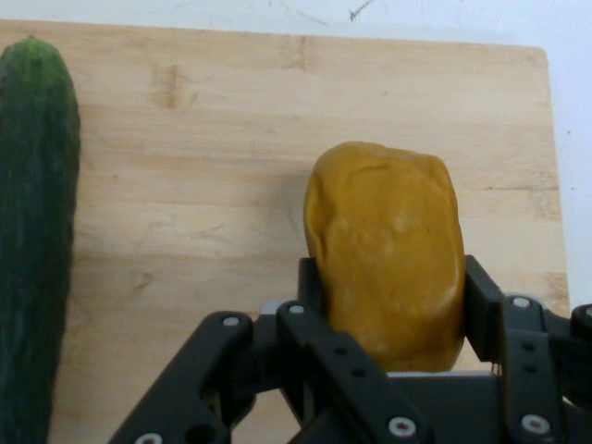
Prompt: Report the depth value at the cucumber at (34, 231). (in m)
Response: The z-distance from the camera to the cucumber at (34, 231) is 0.223m.

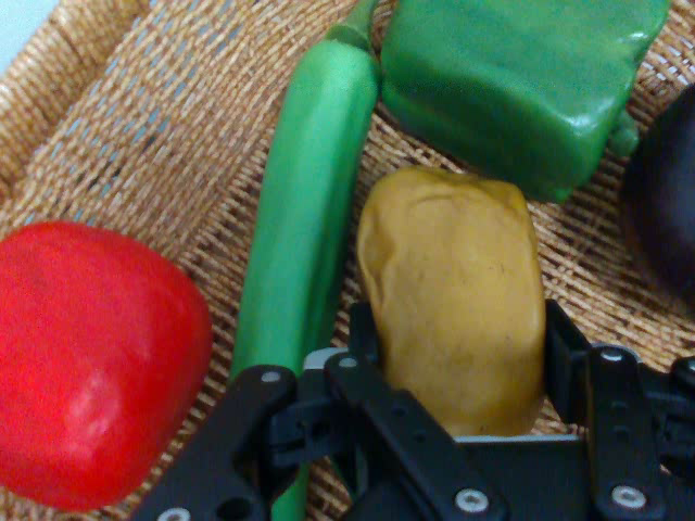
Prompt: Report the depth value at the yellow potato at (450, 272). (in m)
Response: The z-distance from the camera to the yellow potato at (450, 272) is 0.173m.

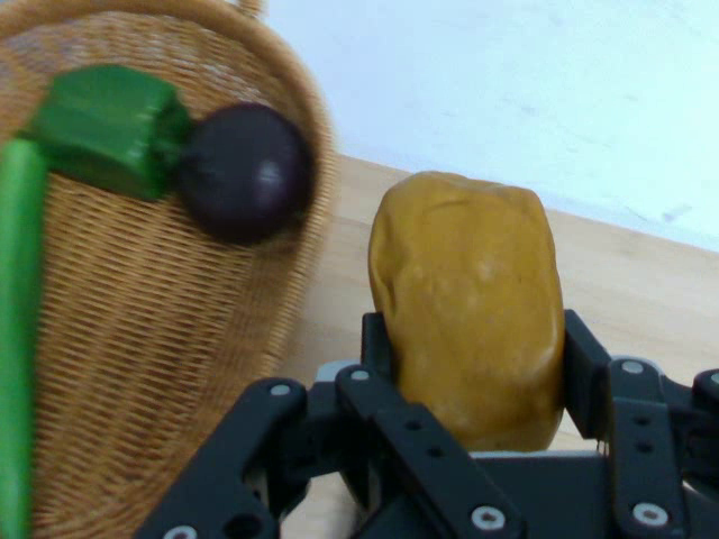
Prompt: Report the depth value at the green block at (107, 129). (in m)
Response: The z-distance from the camera to the green block at (107, 129) is 0.386m.

